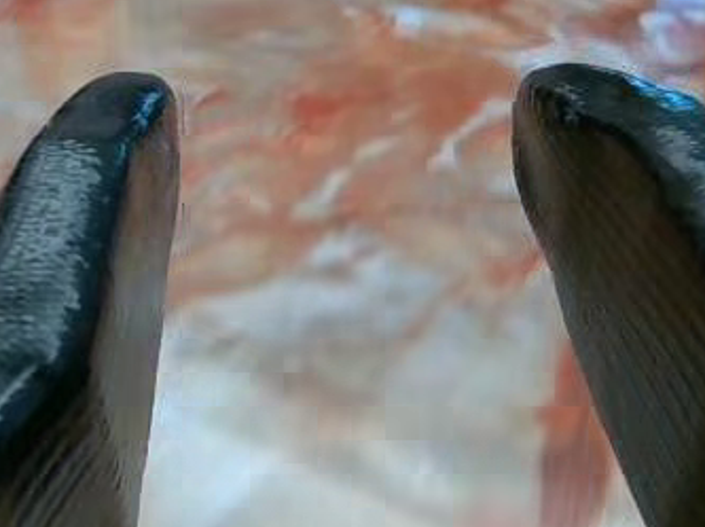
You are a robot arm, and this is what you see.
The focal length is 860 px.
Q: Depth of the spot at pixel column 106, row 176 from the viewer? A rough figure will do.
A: 7 cm.
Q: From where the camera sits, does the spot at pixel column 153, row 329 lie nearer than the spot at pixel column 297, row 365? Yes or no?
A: Yes.
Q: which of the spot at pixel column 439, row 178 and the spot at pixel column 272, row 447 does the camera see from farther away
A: The spot at pixel column 439, row 178.
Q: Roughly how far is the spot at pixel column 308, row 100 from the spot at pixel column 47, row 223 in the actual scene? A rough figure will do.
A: 33 cm.
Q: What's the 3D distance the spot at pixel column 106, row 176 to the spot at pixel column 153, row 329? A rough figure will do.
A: 2 cm.
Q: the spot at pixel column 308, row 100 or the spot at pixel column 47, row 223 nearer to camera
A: The spot at pixel column 47, row 223.
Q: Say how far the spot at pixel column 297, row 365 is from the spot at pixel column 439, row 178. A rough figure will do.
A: 12 cm.
